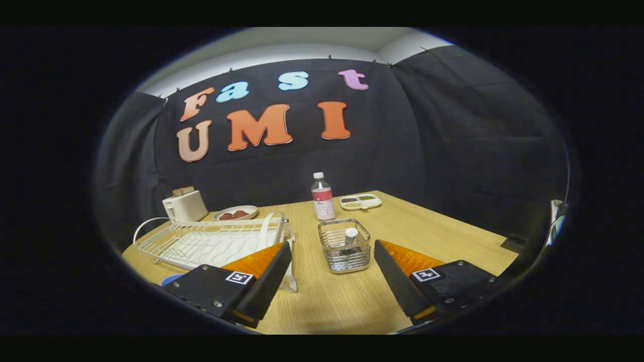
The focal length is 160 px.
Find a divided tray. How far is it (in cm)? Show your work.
Location: (360, 201)
Opposite edges: (340, 203), (381, 199)
Size in the image = √((381 - 340)² + (203 - 199)²) = 41 px
Real size ≈ 15.2 cm
Distance from the camera = focal length · real size / size in the image = 160 · 15.2 / 41 = 59.3 cm
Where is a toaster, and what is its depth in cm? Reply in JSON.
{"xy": [184, 206], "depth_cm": 48.7}
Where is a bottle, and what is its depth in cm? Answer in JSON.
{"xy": [322, 197], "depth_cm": 48.6}
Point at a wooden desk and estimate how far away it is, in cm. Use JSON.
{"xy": [433, 236], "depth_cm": 29.7}
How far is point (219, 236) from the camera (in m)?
0.398
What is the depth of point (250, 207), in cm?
66.9
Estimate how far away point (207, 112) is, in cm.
63.5
